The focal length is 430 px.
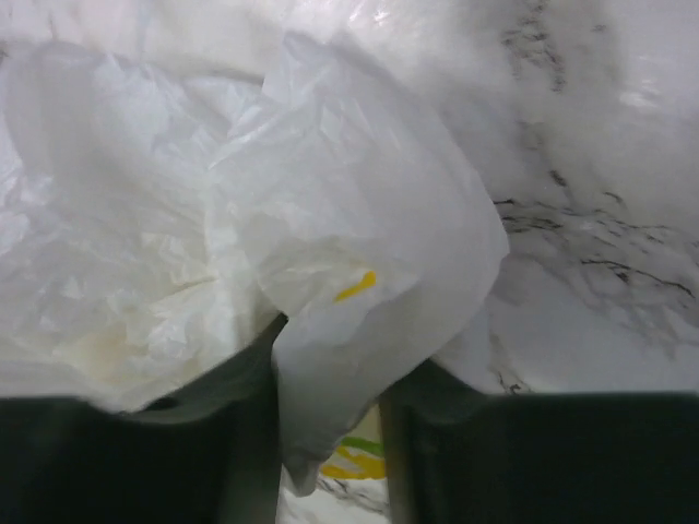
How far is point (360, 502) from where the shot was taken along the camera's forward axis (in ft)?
0.714

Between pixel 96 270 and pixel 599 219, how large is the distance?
0.222 metres

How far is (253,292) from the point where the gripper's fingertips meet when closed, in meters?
0.033

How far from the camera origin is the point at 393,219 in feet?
0.456

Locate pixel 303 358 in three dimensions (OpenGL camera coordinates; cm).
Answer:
(-1.2, -2.3, -10.6)

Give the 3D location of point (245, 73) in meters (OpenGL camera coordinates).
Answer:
(-0.039, 0.069, -0.155)

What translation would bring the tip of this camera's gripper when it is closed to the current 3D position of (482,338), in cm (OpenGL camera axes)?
(5.4, -0.8, -0.8)

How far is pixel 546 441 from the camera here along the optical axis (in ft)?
0.103

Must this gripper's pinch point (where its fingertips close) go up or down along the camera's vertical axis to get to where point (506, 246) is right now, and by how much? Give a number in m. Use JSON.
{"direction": "up", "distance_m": 0.026}

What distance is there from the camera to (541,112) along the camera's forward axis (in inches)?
4.86

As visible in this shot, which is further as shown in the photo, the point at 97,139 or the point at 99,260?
the point at 99,260

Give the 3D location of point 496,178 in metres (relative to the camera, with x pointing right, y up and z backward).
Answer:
(0.045, 0.027, -0.135)

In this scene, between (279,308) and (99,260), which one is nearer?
(279,308)

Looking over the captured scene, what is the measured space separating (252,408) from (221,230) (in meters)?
0.111

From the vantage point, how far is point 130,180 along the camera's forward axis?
192 mm

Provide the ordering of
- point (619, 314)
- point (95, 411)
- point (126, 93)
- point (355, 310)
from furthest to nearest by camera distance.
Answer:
1. point (126, 93)
2. point (619, 314)
3. point (355, 310)
4. point (95, 411)

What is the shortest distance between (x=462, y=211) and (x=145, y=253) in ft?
0.484

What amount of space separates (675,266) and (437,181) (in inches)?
2.92

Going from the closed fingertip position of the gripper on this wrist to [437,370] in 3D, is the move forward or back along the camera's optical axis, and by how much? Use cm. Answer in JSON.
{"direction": "back", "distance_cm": 5.7}

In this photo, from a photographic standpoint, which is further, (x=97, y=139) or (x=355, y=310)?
(x=97, y=139)

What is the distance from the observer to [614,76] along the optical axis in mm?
114

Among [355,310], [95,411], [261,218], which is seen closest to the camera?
[95,411]

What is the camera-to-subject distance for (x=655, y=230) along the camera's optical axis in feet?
0.404

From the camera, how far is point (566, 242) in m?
0.134

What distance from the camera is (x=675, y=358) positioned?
0.439 ft

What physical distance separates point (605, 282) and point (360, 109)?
0.095 meters

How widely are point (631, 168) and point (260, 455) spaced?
0.399ft
